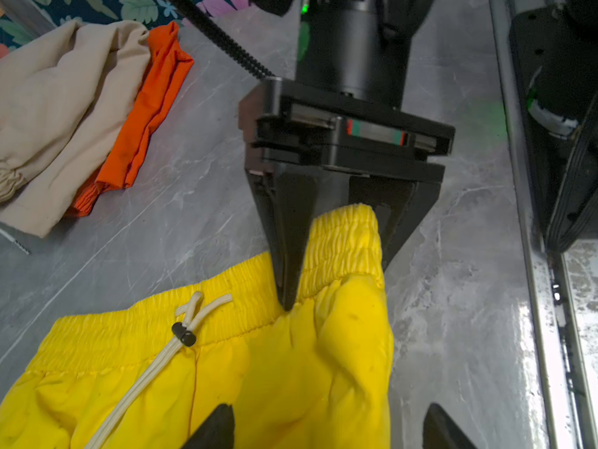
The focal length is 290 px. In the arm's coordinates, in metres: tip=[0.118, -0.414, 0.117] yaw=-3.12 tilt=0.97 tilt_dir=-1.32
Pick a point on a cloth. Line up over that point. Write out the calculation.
Cloth: at (298, 367)
Going straight down, the gripper lands at: (351, 420)
Gap right in the image: about -0.033 m
Gap up in the image: about 0.023 m
Image right, in the arm's axes = (cos(yaw), sin(yaw)) = (cos(-3.12), sin(-3.12)) = (-1.000, -0.022)
Image up, in the arm's axes = (-sin(yaw), cos(yaw)) = (0.022, -1.000)
Move = gap right * image right + gap up * image up = -0.033 * (-1.000, -0.022) + 0.023 * (0.022, -1.000) = (0.034, -0.022) m
Goal = tip + move = (0.118, -0.414) + (0.034, -0.022) = (0.152, -0.436) m
Distance to move = sqrt(0.034^2 + (-0.022)^2) = 0.040 m
Lined up before the move (within 0.02 m)? 0.040 >= 0.02, so no
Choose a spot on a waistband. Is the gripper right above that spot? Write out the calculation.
Waistband: at (111, 340)
Going straight down, the gripper lands at: (351, 420)
Gap right in the image: about -0.211 m
Gap up in the image: about 0.054 m
Image right, in the arm's axes = (cos(yaw), sin(yaw)) = (cos(-3.12), sin(-3.12)) = (-1.000, -0.022)
Image up, in the arm's axes = (-sin(yaw), cos(yaw)) = (0.022, -1.000)
Move = gap right * image right + gap up * image up = -0.211 * (-1.000, -0.022) + 0.054 * (0.022, -1.000) = (0.212, -0.049) m
Goal = tip + move = (0.118, -0.414) + (0.212, -0.049) = (0.330, -0.463) m
Distance to move = sqrt(0.212^2 + (-0.049)^2) = 0.218 m
Lined up (within 0.02 m)? 0.218 >= 0.02, so no
